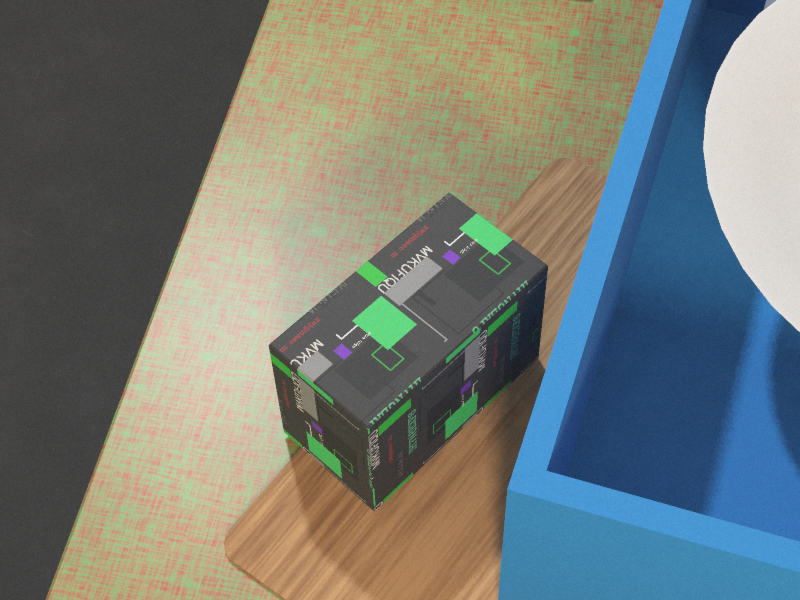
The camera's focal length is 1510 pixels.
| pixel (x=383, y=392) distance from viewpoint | 63.9 centimetres. |
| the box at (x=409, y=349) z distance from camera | 65.1 centimetres. |
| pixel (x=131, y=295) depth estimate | 158.0 centimetres. |
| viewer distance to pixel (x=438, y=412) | 68.1 centimetres. |
